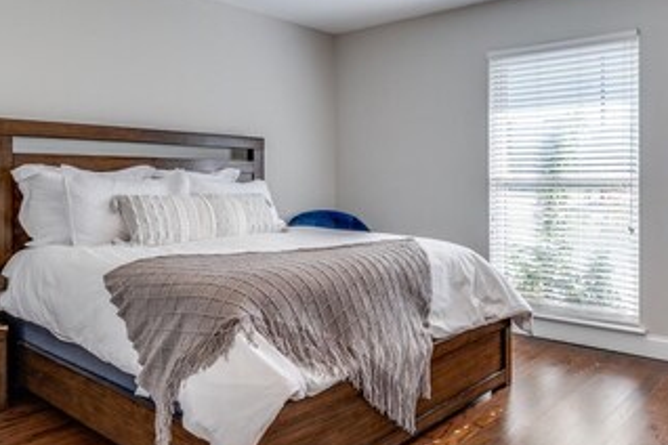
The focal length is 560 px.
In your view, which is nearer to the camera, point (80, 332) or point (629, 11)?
point (80, 332)

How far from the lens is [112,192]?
137 inches

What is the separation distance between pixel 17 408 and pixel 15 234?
3.09 feet

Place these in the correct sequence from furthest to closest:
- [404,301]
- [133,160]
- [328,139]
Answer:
[328,139]
[133,160]
[404,301]

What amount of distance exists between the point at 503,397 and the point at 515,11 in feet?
8.74

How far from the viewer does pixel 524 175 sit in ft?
12.6

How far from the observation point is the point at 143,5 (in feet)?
13.4

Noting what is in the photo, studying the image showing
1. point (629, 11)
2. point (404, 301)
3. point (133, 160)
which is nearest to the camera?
point (404, 301)

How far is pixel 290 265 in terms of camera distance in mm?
2303

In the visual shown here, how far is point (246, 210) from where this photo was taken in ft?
12.2

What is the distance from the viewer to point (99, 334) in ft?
8.06

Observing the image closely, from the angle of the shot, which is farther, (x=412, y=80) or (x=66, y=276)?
(x=412, y=80)

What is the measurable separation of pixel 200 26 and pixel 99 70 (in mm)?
787

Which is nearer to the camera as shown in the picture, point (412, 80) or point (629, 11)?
point (629, 11)

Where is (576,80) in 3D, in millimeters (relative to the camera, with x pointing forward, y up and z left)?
(3469, 965, -1646)

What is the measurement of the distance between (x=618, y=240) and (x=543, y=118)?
1000mm

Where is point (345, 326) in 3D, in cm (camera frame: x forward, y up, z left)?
(218, -39, -7)

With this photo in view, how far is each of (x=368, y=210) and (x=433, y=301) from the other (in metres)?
2.49

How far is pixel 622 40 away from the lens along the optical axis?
319 cm

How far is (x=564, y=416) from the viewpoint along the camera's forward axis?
2545 mm

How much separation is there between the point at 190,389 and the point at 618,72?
301 centimetres

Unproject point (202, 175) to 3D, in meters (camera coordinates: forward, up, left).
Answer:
(4.01, 0.33, 0.81)

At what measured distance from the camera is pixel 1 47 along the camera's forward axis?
3623 millimetres
